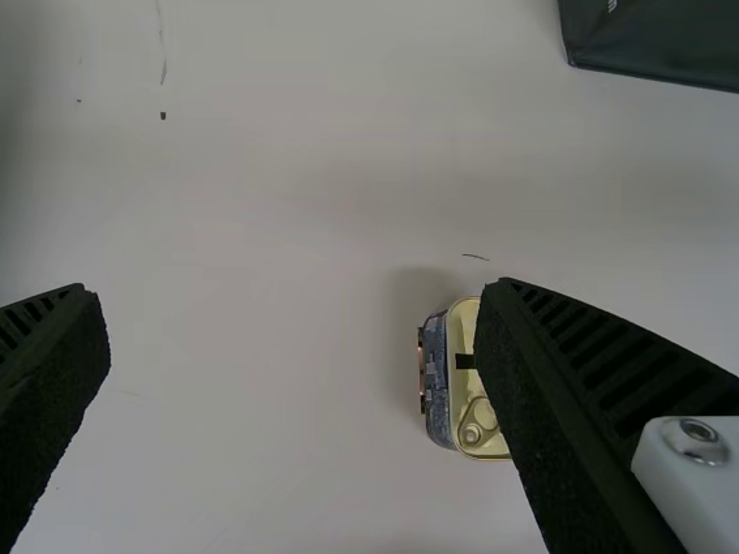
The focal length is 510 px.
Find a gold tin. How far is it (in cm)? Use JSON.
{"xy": [464, 383], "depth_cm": 31.2}
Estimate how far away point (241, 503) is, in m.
0.31
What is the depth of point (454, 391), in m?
0.31
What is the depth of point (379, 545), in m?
0.32
